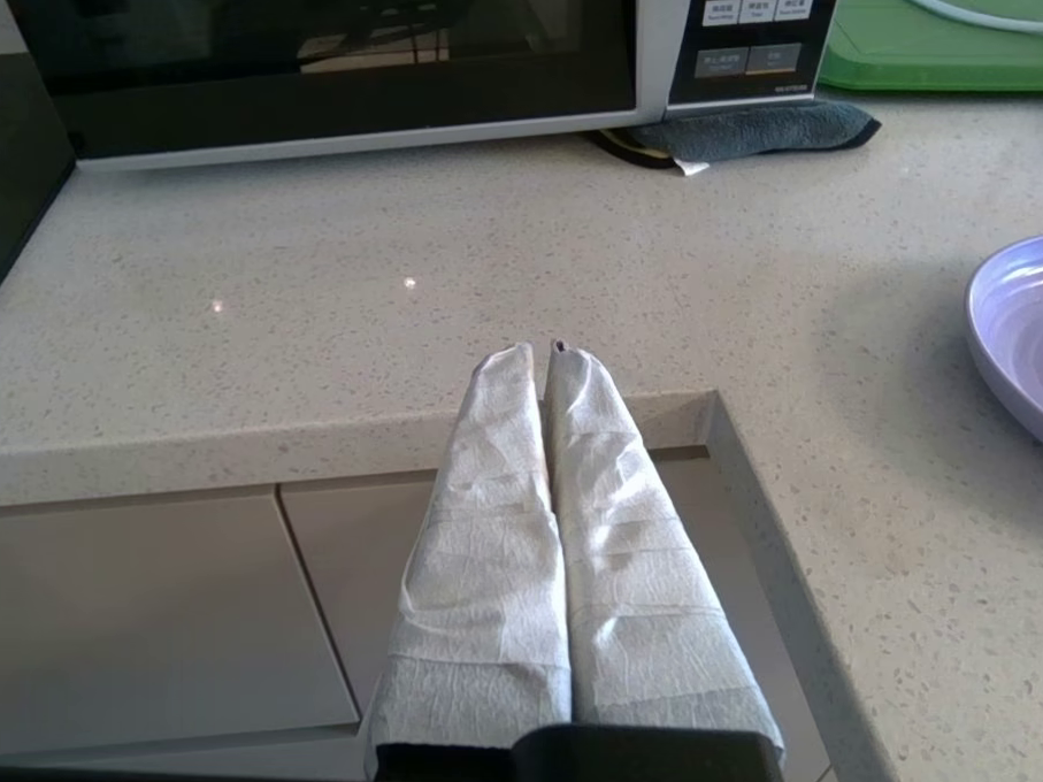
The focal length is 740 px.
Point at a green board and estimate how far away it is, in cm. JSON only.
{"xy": [903, 48], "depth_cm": 56.6}
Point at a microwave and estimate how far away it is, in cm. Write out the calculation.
Position in the image: (192, 79)
Edge pixels: (44, 82), (814, 82)
Size in the image = 814 - 44 = 770 px
Physical size: about 48.1 cm
Depth = focal length * physical size / size in the image = 740 * 48.1 / 770 = 46.2 cm
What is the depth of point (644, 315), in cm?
38.9
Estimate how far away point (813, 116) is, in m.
0.491
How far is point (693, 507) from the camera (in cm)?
36.9
